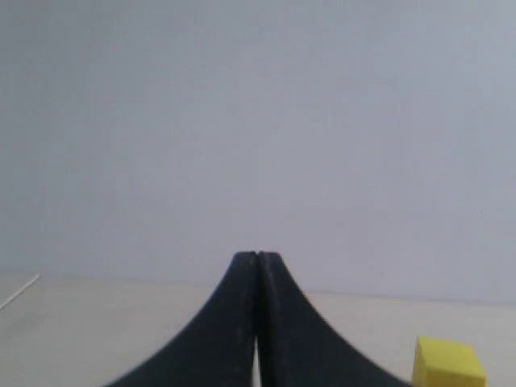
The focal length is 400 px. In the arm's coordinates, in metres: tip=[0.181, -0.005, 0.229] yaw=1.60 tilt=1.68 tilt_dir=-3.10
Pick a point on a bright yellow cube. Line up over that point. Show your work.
Bright yellow cube: pixel (443, 363)
Spot straight below the gripper: below the picture
Error right in the picture ≈ 0.216 m
Error up in the picture ≈ 0.267 m
Picture right, in the arm's axes = (cos(yaw), sin(yaw)) = (cos(1.60), sin(1.60)) = (-0.029, 1.000)
Picture up, in the arm's axes = (-sin(yaw), cos(yaw)) = (-1.000, -0.029)
Move = error right * picture right + error up * picture up = 0.216 * (-0.029, 1.000) + 0.267 * (-1.000, -0.029) = (-0.273, 0.208) m
Goal = tip + move = (0.181, -0.005) + (-0.273, 0.208) = (-0.092, 0.203) m
Length of the move = sqrt((-0.273)^2 + 0.208^2) = 0.343 m
Lined up already (within 0.02 m)? 0.343 >= 0.02, so no
